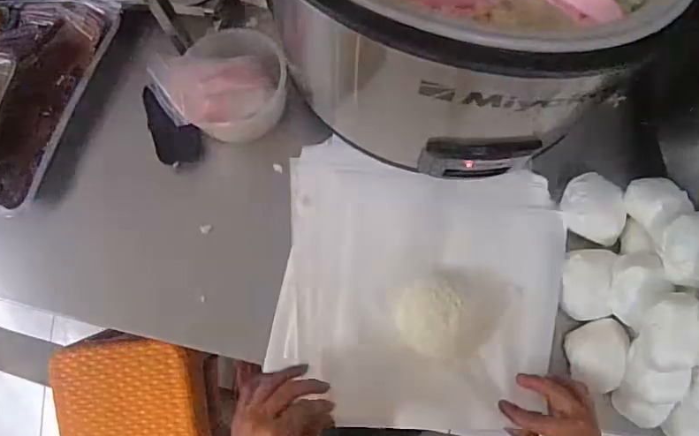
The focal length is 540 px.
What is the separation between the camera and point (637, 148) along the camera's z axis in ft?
1.920

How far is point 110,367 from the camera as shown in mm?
828

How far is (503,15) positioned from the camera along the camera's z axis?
0.432 m

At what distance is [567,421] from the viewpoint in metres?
0.482

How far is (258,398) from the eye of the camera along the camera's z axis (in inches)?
19.60

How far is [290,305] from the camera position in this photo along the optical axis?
1.935ft
